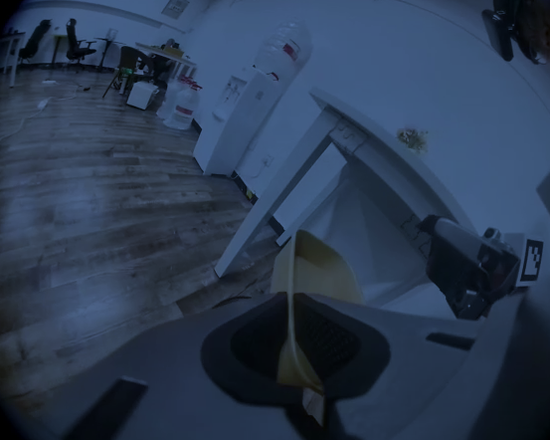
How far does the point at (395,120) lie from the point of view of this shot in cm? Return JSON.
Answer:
{"estimate_cm": 56.7}
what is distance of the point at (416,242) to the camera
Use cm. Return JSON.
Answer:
{"estimate_cm": 36.1}
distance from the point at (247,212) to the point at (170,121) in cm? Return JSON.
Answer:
{"estimate_cm": 143.1}
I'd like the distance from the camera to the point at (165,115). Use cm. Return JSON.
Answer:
{"estimate_cm": 134.6}
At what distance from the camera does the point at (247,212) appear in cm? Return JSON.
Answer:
{"estimate_cm": 111.7}
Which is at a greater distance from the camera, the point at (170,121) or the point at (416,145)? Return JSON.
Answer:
{"estimate": "point at (170,121)"}
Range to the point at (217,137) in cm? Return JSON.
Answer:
{"estimate_cm": 97.0}
